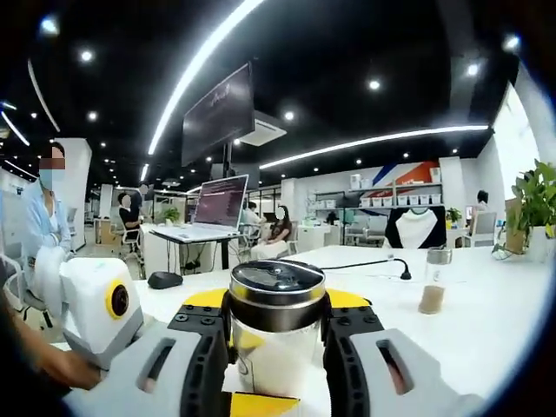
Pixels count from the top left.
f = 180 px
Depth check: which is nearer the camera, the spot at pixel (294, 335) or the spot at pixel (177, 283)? Should be the spot at pixel (294, 335).
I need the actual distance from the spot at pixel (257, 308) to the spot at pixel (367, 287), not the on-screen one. Close to 34.9 cm.
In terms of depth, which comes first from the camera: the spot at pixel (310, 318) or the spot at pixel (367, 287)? The closer one is the spot at pixel (310, 318).
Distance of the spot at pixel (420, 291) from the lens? 27.2 cm.
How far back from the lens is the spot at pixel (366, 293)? 31.2 cm or so.
